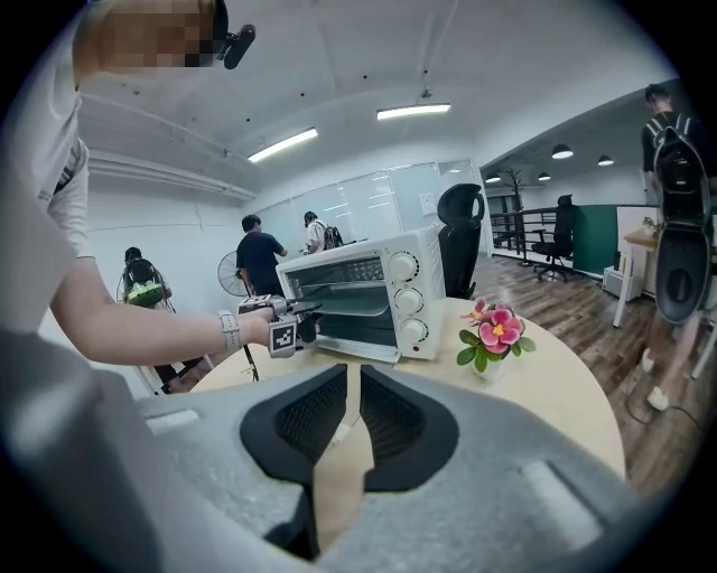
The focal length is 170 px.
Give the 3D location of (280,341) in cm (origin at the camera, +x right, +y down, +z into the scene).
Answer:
(-13.2, 10.5, 27.7)

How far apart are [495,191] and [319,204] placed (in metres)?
4.380

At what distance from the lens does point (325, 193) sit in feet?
11.296

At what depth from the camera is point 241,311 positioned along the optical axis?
1.019 ft

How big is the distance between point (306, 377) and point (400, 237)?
242 millimetres

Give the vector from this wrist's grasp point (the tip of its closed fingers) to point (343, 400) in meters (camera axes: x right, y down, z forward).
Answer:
(-0.001, 0.023, -0.009)

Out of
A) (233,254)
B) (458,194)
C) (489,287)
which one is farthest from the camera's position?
(233,254)

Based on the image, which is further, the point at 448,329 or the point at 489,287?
the point at 489,287

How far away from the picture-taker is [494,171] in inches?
116.53

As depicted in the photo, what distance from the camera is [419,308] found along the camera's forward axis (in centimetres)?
28.1

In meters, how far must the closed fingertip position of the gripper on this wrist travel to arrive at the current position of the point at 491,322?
0.221

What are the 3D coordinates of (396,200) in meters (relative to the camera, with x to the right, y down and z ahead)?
(0.868, -1.754, 3.356)

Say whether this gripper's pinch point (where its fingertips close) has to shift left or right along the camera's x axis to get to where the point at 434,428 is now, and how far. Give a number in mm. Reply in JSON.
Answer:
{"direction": "right", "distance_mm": 35}

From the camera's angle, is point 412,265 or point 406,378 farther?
point 412,265

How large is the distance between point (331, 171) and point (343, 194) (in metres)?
0.594

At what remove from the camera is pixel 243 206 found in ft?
11.786

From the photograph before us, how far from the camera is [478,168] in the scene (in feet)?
9.626

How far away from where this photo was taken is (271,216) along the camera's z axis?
365.1 cm

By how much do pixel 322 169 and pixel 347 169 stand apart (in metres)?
0.576

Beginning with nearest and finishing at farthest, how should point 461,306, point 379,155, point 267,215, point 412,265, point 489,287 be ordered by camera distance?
point 412,265 < point 461,306 < point 489,287 < point 379,155 < point 267,215

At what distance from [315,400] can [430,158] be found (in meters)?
4.394

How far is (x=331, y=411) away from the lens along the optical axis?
3.35 inches

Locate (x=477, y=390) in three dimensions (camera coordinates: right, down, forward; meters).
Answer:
(0.209, 0.183, 0.223)

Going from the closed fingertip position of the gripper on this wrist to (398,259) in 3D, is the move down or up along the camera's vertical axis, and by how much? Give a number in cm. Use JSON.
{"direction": "up", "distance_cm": 9.2}

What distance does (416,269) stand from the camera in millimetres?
265

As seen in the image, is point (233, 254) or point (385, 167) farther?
point (385, 167)

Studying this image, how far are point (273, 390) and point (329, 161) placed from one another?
13.844ft
